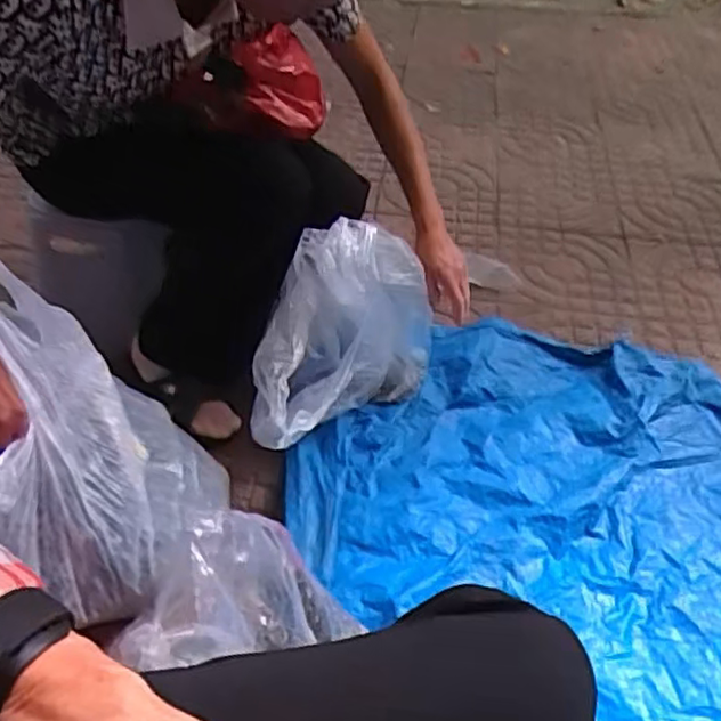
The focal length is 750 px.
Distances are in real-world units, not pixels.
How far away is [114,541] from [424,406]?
1.705ft

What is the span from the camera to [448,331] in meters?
1.23

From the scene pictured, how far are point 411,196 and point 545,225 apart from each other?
0.54 metres

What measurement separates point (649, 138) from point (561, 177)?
0.28 meters

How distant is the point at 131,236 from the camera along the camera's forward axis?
1024 millimetres

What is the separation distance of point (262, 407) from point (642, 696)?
1.825 feet

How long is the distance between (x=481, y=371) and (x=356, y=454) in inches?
10.11

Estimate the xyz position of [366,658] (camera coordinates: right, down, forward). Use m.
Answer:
(0.003, 0.166, 0.423)

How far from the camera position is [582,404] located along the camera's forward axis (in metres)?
1.13

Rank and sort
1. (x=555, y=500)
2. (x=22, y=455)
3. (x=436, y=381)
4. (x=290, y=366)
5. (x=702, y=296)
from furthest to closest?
(x=702, y=296) > (x=436, y=381) > (x=555, y=500) > (x=290, y=366) > (x=22, y=455)

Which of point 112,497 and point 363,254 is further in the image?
point 363,254

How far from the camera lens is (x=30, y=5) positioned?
2.148 ft

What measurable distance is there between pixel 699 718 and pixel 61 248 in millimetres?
1012

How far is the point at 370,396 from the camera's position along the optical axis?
1.06 metres

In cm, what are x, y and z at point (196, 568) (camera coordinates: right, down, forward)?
(-13.4, 17.0, 61.2)

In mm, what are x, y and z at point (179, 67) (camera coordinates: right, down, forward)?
(-200, -323, 810)

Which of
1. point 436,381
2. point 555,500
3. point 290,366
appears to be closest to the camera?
point 290,366

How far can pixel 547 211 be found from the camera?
60.00 inches

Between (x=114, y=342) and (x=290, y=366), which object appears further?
(x=114, y=342)

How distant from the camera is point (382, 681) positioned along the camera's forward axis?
0.41 metres

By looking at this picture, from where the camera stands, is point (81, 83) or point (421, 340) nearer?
point (81, 83)

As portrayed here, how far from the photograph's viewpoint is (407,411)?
1.12m

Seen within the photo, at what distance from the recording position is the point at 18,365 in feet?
2.30
